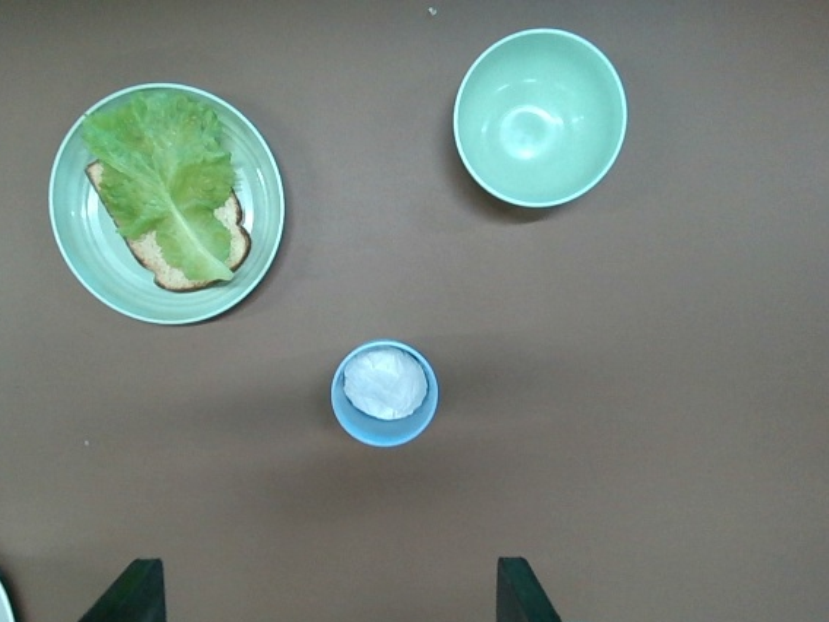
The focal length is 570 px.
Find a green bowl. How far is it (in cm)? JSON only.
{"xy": [540, 102], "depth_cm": 47.4}
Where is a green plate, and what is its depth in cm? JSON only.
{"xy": [92, 247], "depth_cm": 49.2}
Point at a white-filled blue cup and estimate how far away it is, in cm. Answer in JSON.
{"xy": [374, 431], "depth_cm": 44.9}
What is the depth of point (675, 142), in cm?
49.2
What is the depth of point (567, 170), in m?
0.473
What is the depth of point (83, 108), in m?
0.492
